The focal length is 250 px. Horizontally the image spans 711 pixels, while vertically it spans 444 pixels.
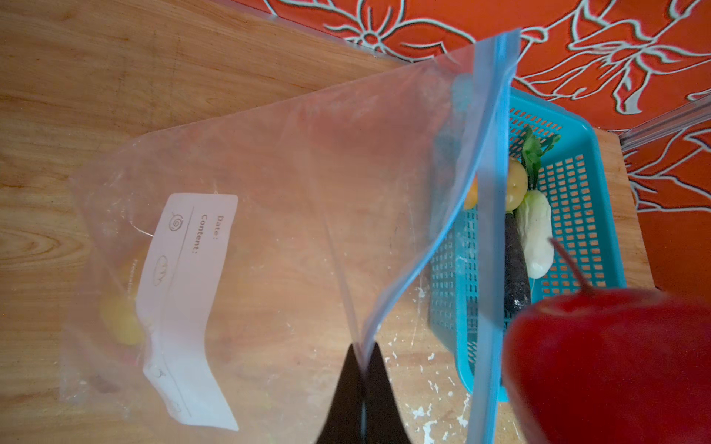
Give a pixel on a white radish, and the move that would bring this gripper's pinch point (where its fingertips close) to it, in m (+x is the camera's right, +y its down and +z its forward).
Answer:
(536,238), offset (0.268, -0.016, 0.287)

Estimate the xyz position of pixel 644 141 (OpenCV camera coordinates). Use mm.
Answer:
(697, -164, 611)

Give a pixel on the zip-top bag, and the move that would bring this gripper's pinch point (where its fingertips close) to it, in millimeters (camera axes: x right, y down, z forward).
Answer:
(288,184), offset (-96, -87, 237)

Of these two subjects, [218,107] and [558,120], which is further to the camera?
[558,120]

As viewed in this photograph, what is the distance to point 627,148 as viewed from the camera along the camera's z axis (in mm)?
636

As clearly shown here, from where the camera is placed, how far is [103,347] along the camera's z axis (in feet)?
0.786

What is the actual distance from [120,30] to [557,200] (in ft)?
2.161

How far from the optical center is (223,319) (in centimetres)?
27.4

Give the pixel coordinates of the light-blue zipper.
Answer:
(493, 200)

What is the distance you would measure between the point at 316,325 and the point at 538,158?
1.332ft

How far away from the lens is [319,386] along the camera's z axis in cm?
28.7

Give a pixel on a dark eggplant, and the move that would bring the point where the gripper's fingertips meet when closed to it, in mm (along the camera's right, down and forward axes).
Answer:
[516,269], offset (228, 26, 272)

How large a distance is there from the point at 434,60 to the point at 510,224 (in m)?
0.299

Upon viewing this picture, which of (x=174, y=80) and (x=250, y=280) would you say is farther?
(x=174, y=80)

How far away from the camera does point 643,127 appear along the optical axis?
60.4cm

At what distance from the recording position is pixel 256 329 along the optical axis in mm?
281

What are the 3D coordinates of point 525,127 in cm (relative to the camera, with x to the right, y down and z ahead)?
(26.0, -12.7, 39.5)

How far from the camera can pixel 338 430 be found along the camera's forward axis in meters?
0.059

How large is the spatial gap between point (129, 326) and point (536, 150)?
0.567 metres

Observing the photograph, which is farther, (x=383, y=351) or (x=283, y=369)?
(x=383, y=351)

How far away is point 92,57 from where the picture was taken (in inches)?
11.53
